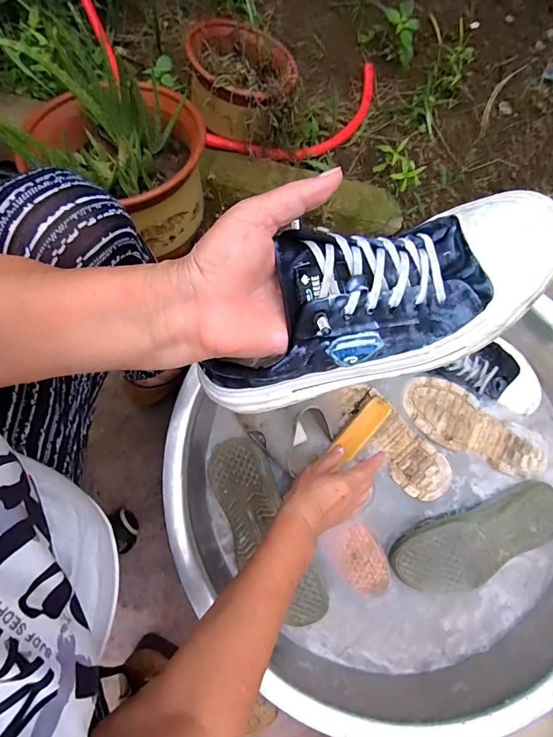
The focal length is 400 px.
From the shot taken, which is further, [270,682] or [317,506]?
[270,682]

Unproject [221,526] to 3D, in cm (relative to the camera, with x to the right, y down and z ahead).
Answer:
(-8.1, 23.4, 59.0)

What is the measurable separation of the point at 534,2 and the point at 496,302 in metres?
1.247

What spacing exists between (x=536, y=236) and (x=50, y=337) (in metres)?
0.308

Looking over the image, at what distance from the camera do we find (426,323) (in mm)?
277

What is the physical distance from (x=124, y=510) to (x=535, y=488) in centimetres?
63.9

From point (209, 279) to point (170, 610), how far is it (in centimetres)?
59.7

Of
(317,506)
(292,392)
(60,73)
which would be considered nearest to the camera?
(292,392)

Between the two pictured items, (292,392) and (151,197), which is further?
(151,197)

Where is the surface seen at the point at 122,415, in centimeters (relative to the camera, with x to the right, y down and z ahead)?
(-26.8, 8.2, 70.2)

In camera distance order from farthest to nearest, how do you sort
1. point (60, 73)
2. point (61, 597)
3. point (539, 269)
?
point (60, 73)
point (539, 269)
point (61, 597)

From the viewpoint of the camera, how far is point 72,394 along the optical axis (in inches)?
14.25

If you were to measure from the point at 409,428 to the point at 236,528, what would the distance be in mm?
300

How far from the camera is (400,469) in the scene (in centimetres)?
61.0

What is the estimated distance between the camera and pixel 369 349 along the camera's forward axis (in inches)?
10.97

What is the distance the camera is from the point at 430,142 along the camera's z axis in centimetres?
92.5

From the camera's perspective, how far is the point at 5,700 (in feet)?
0.586

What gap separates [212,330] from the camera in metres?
0.234

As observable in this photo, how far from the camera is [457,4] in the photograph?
104.3 cm

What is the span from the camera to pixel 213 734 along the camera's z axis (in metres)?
0.282

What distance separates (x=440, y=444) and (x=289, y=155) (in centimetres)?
65.7

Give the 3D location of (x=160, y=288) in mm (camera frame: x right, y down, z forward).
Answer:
(-66, -46, 232)

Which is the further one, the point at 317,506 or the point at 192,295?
the point at 317,506
